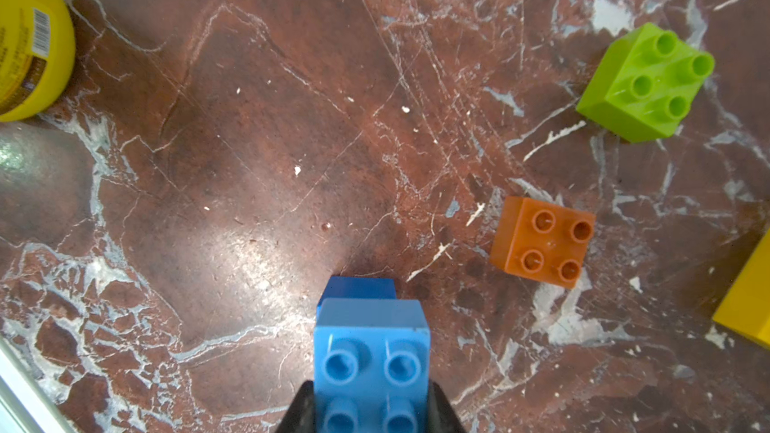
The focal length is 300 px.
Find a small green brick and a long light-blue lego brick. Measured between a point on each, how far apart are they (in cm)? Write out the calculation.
Small green brick: pixel (652, 74), depth ≈ 12.2 cm
Long light-blue lego brick: pixel (373, 340), depth ≈ 8.2 cm
Offset in the image plane ≈ 14.2 cm
Depth offset = 12.2 − 8.2 = 4.0 cm
Total distance = √(offset in the image plane² + depth offset²) = √(14.2² + 4.0²) = 14.8 cm
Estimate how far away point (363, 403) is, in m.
0.08
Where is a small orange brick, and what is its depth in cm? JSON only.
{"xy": [544, 235], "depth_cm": 13.0}
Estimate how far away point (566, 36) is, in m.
0.14
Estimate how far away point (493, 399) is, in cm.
15.9
